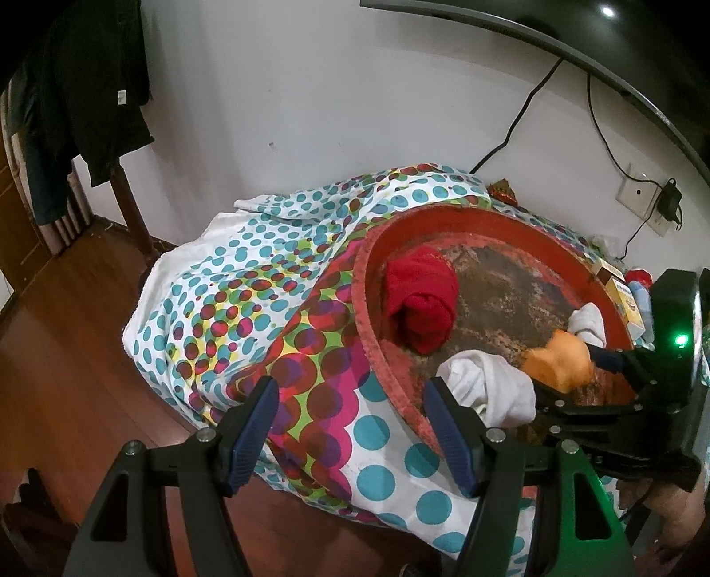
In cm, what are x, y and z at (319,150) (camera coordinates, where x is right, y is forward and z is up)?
(-6.5, 51.0, 33.1)

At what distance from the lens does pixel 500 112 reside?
31.4 cm

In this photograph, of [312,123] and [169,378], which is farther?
[312,123]

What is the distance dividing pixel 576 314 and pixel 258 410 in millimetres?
301

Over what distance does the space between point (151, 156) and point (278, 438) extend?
3.542 ft

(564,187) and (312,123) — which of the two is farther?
(312,123)

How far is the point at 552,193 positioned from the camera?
365 millimetres

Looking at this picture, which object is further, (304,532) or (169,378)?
(304,532)

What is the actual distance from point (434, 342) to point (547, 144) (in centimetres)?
42.3

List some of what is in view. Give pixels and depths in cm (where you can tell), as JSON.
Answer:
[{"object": "socket", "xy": [639, 195]}, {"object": "polka-dot cloth", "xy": [249, 302], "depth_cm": 34.3}]

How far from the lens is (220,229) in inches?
20.51

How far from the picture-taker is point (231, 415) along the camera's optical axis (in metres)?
0.08

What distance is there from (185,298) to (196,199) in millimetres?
598

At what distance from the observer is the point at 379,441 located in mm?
161

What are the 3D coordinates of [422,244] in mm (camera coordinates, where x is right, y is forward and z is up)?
(82, 295, 70)

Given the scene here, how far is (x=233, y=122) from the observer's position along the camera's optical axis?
51.6cm

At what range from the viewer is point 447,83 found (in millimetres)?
318

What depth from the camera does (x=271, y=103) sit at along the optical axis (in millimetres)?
455
